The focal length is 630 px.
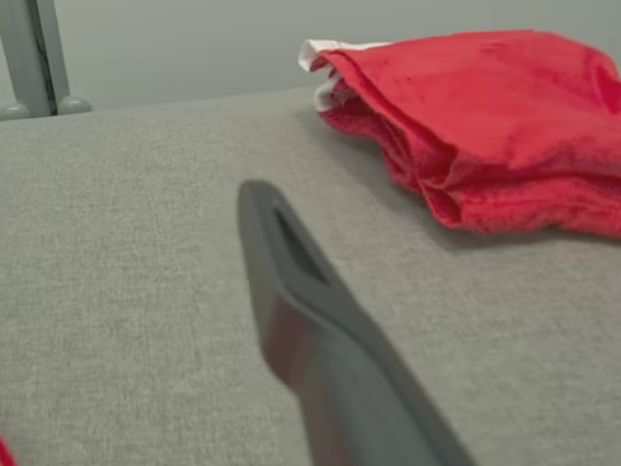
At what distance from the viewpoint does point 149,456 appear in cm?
18.6

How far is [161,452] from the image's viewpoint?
18.7 centimetres

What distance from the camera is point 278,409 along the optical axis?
205 millimetres

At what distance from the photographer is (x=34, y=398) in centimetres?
19.5

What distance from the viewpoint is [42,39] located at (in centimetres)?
61.1

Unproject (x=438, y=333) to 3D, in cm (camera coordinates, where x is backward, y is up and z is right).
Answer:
(-23.7, -3.3, 4.1)

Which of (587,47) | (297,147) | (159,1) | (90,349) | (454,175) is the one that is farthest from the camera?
(159,1)

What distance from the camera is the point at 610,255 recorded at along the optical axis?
27.9 cm

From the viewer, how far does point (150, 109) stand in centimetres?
38.9

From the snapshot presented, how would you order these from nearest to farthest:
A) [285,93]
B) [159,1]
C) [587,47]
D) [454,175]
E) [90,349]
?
1. [90,349]
2. [454,175]
3. [587,47]
4. [285,93]
5. [159,1]

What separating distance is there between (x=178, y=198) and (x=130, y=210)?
2.4cm

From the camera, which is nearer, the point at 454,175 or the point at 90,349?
the point at 90,349

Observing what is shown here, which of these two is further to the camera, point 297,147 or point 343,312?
point 297,147

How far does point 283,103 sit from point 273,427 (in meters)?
0.240

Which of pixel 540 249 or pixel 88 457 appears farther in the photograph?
pixel 540 249

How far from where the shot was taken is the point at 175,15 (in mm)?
612

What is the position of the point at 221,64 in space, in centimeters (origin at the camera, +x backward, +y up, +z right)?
(-65.6, 18.2, -9.1)

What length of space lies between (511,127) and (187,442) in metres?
0.176

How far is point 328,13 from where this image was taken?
0.650 metres

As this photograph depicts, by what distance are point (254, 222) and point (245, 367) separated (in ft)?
0.410

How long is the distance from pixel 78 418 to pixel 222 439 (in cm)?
4.6

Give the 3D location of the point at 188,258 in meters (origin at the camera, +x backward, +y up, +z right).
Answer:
(-0.256, -0.011, -0.049)

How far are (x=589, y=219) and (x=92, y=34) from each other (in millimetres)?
501
